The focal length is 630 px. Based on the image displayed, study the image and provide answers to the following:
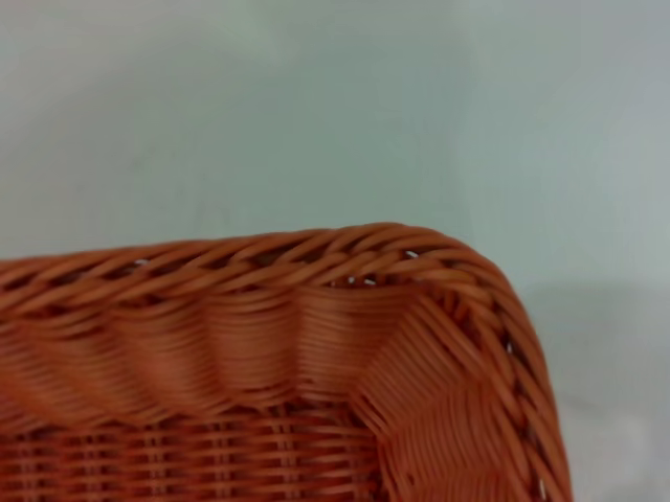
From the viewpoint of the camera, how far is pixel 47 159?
0.262 metres

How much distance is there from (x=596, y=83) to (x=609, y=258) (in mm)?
81

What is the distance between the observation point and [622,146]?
27.6 cm

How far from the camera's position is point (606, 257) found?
26.3 centimetres

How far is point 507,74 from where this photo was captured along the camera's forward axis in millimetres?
281

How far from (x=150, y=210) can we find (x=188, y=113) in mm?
45

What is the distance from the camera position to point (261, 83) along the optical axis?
275 mm

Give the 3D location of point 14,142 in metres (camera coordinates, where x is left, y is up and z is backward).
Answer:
(0.135, 0.045, -0.263)

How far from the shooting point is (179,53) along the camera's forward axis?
277mm

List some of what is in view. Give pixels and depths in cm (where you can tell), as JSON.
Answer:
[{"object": "basket", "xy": [315, 346]}, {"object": "table", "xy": [335, 116], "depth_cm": 27.1}]

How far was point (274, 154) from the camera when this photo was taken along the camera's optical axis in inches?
10.45

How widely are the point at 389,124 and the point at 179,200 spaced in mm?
94

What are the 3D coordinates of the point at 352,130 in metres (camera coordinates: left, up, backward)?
(-0.004, 0.052, -0.270)

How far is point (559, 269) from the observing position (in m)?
0.260

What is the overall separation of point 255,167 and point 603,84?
15.8 cm
